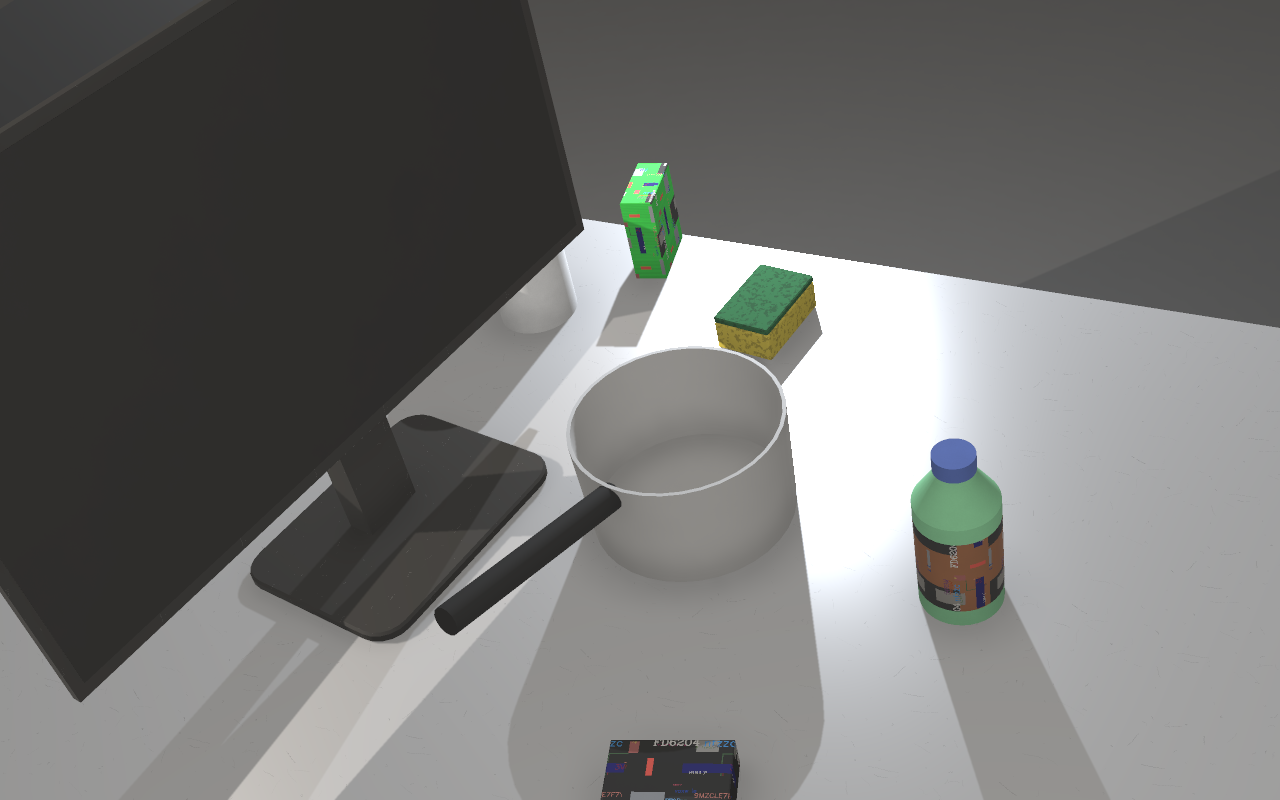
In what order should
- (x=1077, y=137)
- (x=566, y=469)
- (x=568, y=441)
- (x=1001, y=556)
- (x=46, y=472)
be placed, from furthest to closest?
1. (x=1077, y=137)
2. (x=566, y=469)
3. (x=568, y=441)
4. (x=1001, y=556)
5. (x=46, y=472)

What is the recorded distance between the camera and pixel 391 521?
1.206m

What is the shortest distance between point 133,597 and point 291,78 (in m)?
0.370

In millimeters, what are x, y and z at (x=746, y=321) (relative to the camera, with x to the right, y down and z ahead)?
(94, -69, 1282)

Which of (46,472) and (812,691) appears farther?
(812,691)

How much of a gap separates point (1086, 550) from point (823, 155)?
67.14 inches

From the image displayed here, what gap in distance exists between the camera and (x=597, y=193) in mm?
2716

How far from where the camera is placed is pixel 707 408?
47.55 inches

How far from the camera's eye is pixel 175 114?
0.924m

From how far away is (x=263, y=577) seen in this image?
1.184 m

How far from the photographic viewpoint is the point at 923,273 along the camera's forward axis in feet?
4.414

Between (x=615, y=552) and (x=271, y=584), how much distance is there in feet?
0.932

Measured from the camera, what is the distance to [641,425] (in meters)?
1.210

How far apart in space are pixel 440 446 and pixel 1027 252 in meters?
1.369

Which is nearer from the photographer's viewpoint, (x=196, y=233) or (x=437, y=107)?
(x=196, y=233)

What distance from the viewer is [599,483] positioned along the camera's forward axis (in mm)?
1070

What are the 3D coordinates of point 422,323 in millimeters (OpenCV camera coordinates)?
(-174, -61, 1166)
